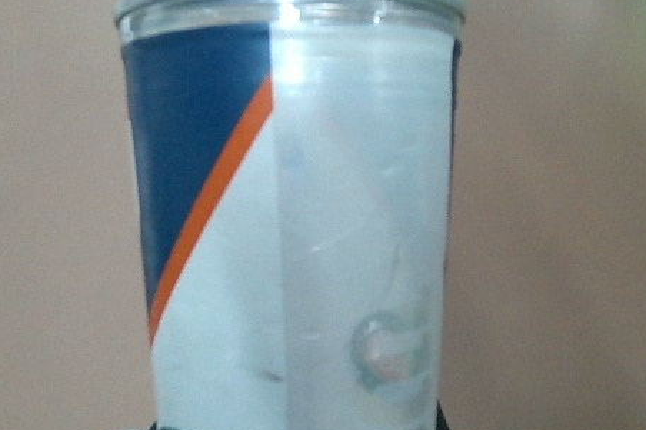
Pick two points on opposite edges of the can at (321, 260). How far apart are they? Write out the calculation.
Physical size: about 5.6 cm
Endpoints: (143, 260), (443, 260)
Apparent size = 443 - 143 = 300 px
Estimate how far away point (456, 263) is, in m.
0.385
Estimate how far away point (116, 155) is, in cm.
45.4
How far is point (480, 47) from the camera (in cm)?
51.8
